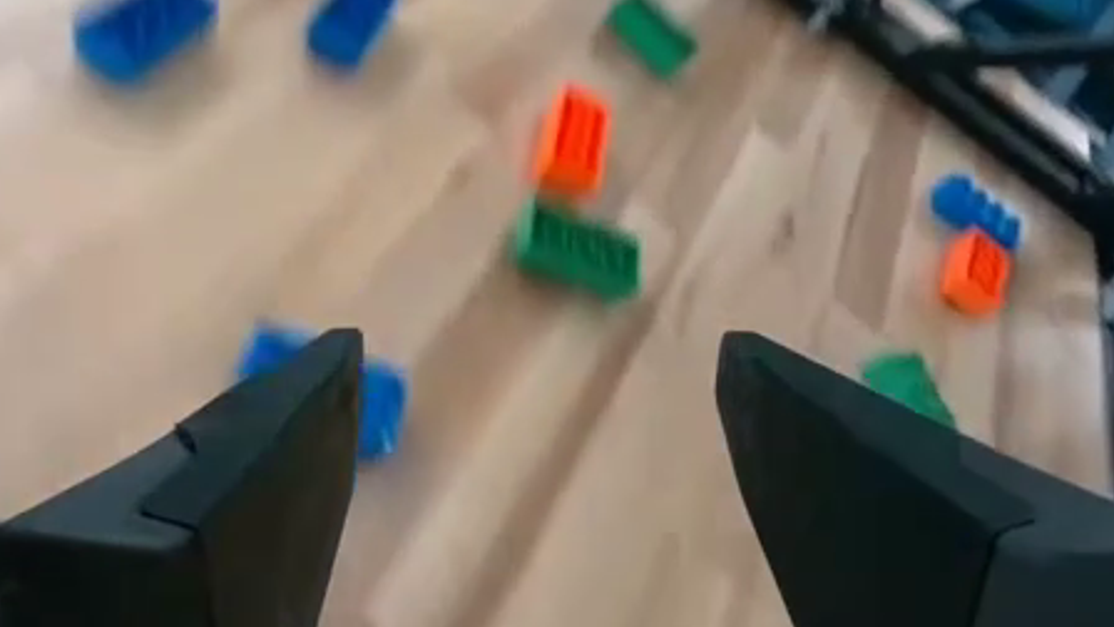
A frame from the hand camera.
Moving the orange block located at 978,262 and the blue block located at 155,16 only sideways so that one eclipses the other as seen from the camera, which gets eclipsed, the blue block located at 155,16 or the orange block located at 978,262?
the orange block

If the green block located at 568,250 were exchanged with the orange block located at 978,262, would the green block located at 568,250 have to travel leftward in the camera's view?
no

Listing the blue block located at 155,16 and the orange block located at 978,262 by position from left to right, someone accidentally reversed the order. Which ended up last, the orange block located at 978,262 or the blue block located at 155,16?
the blue block

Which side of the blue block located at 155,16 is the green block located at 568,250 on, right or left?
right

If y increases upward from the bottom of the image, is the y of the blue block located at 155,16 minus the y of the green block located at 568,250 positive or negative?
positive

